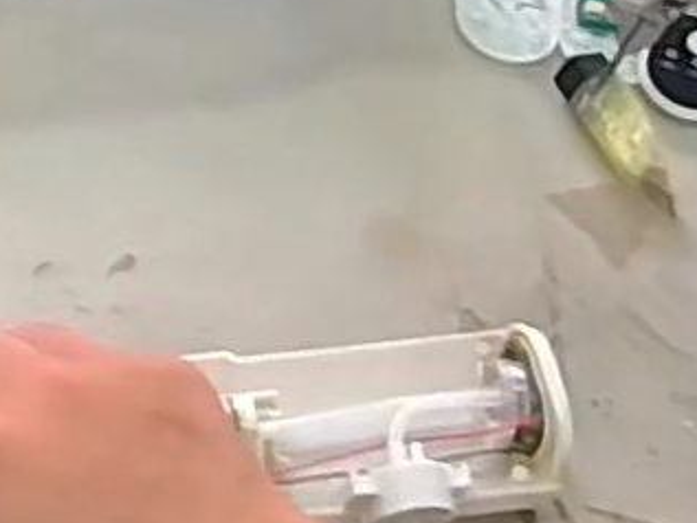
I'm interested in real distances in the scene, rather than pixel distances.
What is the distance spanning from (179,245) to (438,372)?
4.83 inches

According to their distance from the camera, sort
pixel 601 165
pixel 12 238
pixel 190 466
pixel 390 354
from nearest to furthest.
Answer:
pixel 190 466 → pixel 390 354 → pixel 12 238 → pixel 601 165

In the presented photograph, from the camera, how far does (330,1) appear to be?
59.6 centimetres

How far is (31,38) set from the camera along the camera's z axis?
1.856 ft

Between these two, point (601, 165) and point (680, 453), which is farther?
point (601, 165)

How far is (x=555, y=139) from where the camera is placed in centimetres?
56.4

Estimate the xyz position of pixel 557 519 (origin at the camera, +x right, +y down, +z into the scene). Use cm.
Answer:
(7.3, 9.0, 46.8)

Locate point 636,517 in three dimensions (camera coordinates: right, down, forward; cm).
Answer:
(10.1, 9.0, 47.4)

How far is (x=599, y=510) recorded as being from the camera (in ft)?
1.55

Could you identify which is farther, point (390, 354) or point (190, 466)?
point (390, 354)

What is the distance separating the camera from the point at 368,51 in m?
0.57

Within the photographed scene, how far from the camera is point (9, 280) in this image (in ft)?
1.65

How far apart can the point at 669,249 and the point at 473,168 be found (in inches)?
3.48

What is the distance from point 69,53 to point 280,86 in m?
0.10

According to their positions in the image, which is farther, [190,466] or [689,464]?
[689,464]

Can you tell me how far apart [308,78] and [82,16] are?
108 mm

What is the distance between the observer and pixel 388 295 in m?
0.51

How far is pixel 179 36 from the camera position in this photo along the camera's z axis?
577 mm

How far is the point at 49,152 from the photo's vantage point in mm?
537

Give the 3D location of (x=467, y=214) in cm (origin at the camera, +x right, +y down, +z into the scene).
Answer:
(4.8, -2.0, 53.6)

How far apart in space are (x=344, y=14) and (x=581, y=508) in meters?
0.25

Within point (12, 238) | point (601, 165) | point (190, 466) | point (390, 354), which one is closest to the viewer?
point (190, 466)

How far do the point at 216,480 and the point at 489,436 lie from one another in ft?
0.50
